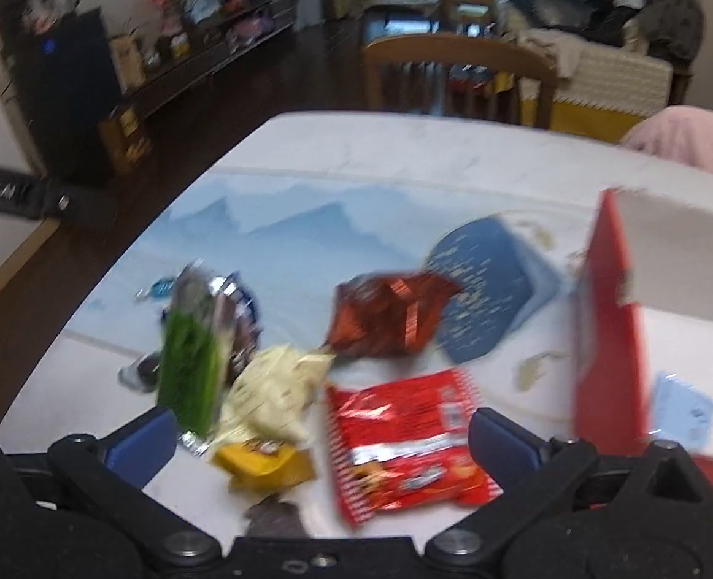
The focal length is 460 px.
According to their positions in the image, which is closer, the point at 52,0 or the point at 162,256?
the point at 162,256

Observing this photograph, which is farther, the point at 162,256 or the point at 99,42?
the point at 99,42

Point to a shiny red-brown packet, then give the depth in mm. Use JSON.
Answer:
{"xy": [384, 310], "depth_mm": 310}

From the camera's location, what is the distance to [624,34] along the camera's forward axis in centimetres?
150.7

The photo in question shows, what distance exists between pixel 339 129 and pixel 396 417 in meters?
0.459

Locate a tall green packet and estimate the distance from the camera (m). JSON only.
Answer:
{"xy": [192, 359], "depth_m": 0.286}

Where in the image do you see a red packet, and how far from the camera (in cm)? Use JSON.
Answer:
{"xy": [402, 451], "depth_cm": 24.9}

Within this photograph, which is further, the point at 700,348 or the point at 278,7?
the point at 278,7

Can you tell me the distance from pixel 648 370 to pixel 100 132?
241.4 centimetres

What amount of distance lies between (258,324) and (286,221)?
14.2 centimetres

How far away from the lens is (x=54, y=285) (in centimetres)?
152.8

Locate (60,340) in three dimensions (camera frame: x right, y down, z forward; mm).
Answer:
(-278, 47, 365)

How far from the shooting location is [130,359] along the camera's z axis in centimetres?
34.8

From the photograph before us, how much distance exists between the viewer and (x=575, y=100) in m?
1.680

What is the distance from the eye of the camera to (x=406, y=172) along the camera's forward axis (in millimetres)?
523

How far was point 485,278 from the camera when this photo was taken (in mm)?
392

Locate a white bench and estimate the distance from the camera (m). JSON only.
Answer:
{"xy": [396, 145], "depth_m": 0.572}

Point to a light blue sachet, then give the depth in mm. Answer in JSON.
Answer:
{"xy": [681, 414], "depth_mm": 255}

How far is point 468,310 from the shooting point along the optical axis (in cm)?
36.7

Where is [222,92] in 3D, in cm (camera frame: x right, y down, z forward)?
(-89.2, -135.2, 282.1)

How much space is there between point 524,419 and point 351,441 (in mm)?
126

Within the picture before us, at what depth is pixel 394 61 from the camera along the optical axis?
0.938 m

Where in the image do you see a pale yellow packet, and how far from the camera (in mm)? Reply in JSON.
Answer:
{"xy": [272, 389], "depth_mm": 270}
